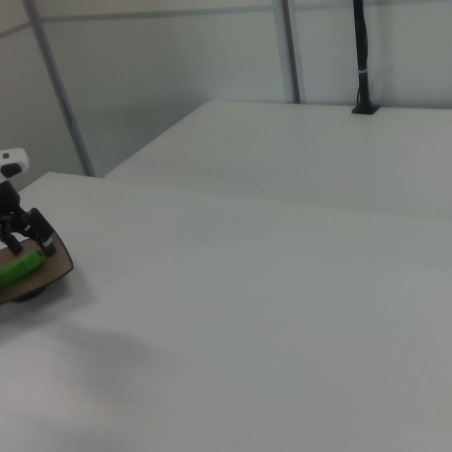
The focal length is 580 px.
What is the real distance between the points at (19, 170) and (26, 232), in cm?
12.4
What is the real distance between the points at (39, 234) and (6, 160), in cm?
14.6
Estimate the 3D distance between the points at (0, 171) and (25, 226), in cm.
12.6
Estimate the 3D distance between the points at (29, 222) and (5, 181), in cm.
8.5
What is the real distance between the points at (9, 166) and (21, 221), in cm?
10.9
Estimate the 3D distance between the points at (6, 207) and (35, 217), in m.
0.051
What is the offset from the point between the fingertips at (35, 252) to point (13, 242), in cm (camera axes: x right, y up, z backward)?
-4.5, 2.1, -0.6
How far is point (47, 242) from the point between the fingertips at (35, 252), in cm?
6.1
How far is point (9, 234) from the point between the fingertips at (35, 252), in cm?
6.2
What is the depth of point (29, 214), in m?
1.059
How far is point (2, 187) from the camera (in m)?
1.043
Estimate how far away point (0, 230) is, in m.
1.107
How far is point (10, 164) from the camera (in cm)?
101.8
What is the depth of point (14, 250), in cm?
115.9
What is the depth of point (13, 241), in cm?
115.7
